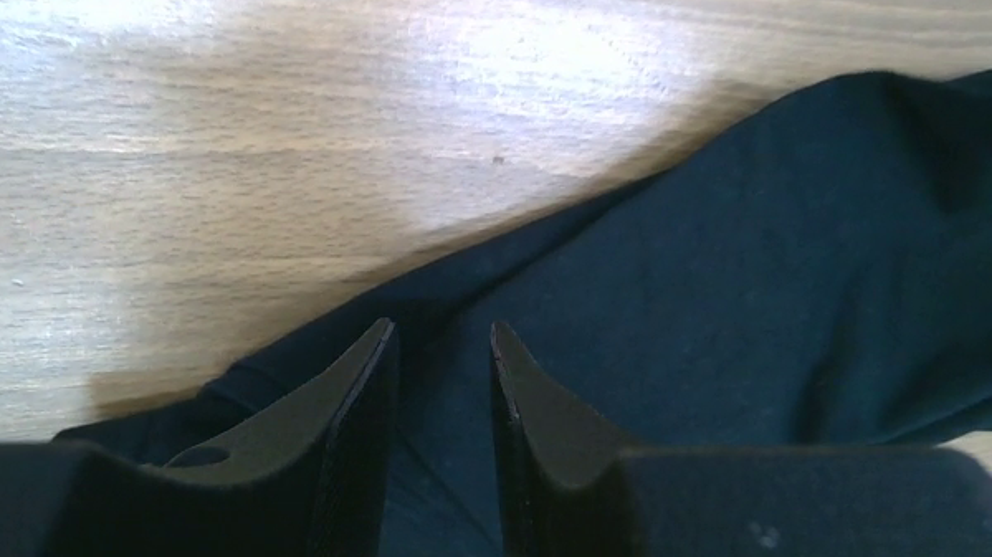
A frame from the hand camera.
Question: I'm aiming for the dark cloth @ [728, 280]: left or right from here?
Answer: right

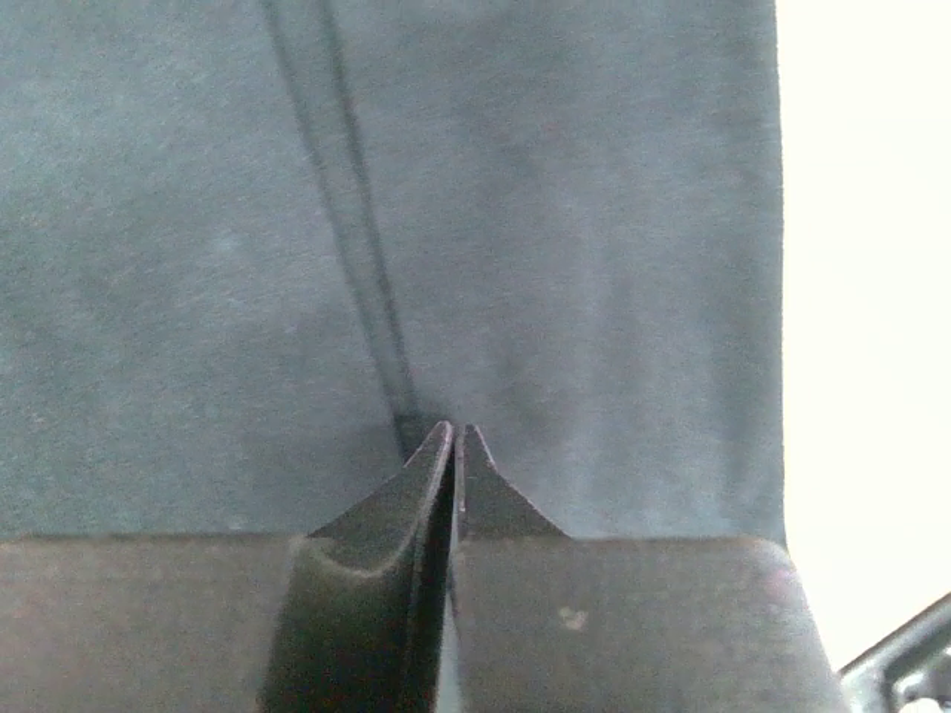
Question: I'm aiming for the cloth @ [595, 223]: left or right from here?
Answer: right

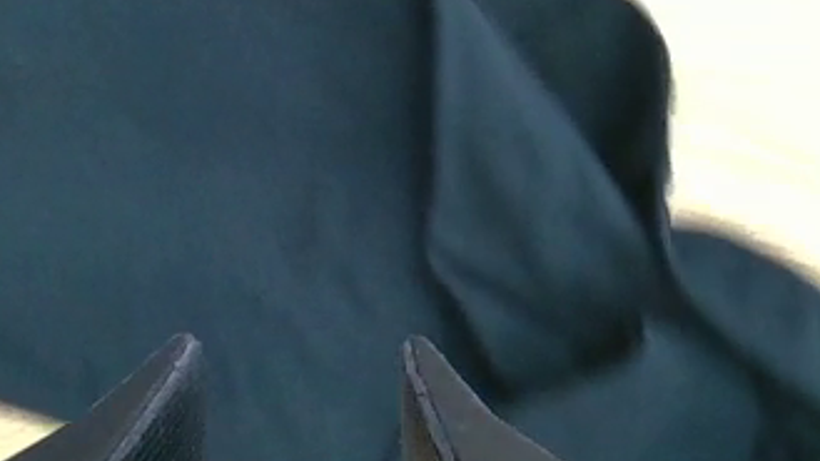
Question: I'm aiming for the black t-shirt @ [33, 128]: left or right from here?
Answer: left

